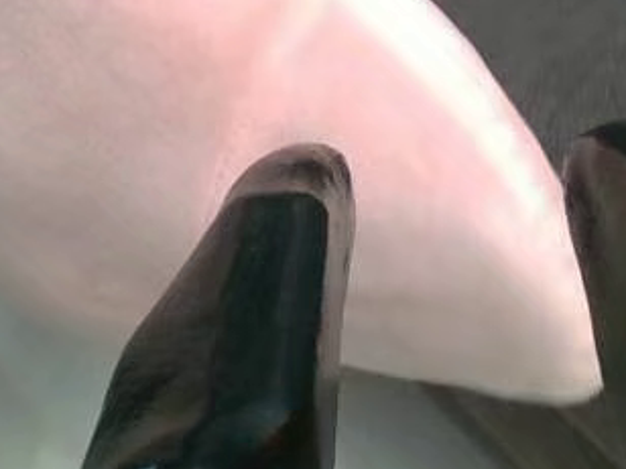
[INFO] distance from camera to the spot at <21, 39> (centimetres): 18.6
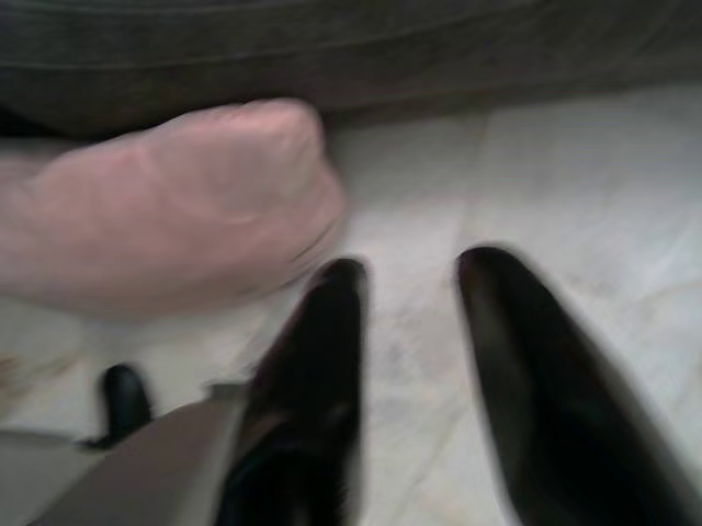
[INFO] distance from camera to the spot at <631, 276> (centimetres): 63.0
